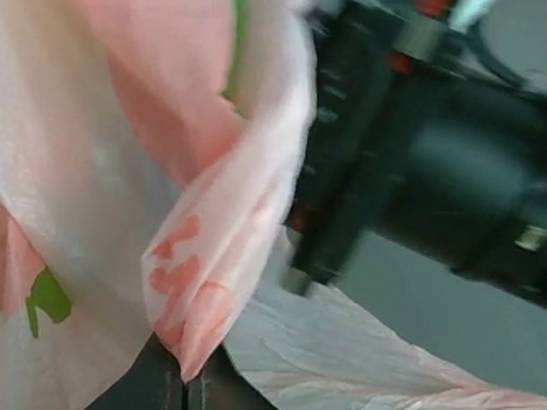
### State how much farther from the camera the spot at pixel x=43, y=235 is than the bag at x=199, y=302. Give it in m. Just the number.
0.070

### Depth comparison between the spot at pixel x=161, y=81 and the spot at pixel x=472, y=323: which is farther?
spot at pixel x=472, y=323

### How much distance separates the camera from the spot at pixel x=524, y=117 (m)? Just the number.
0.185

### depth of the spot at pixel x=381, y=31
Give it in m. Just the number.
0.148

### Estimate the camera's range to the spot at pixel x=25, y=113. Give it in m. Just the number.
0.181

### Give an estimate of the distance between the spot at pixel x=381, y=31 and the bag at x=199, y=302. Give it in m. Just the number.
0.076

